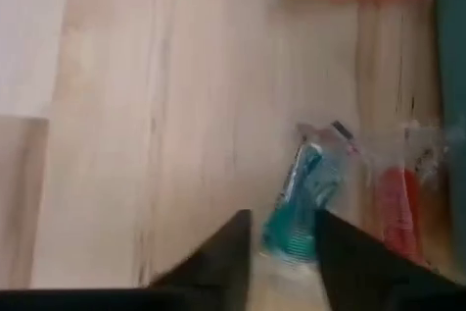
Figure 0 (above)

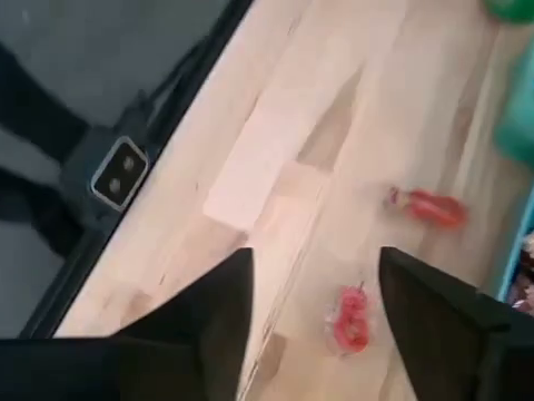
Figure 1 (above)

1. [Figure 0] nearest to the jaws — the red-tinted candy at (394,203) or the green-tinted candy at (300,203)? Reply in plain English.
Between the green-tinted candy at (300,203) and the red-tinted candy at (394,203), the end-of-arm tool is nearest to the green-tinted candy.
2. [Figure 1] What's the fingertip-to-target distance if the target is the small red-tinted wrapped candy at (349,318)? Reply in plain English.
From the fingertips, the distance to the small red-tinted wrapped candy at (349,318) comes to 0.164 meters.
